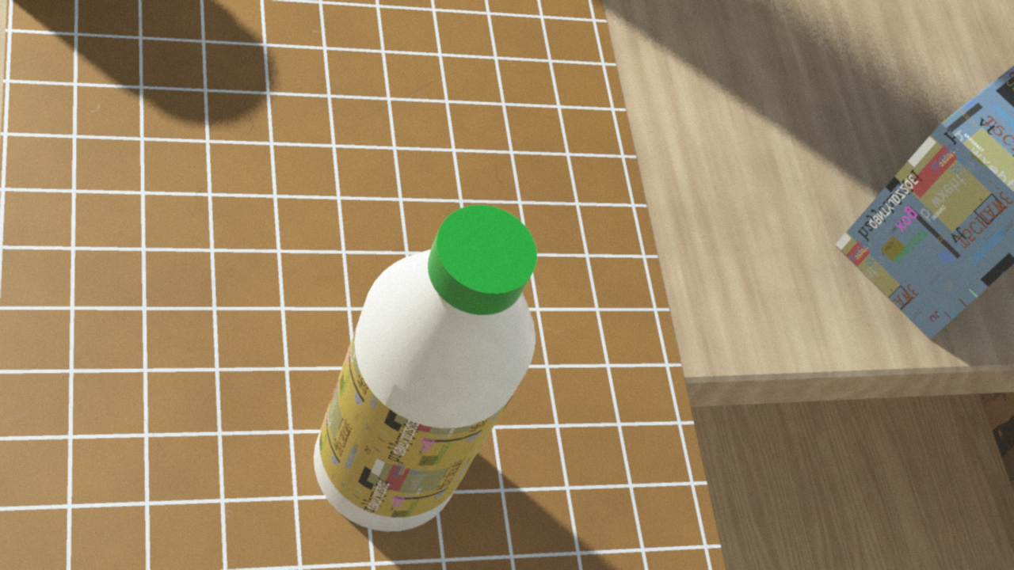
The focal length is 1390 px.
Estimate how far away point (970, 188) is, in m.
0.57
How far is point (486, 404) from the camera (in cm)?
43.4
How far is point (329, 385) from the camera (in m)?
0.55
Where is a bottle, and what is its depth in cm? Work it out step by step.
Location: (428, 371)
Edges: (352, 338), (511, 396)
Span in pixels = sqrt((511 - 352)**2 + (396 - 338)**2) = 169 px
True span ~ 5.4 cm
Depth = focal length * true span / span in pixels = 1390 * 5.4 / 169 = 44.4 cm
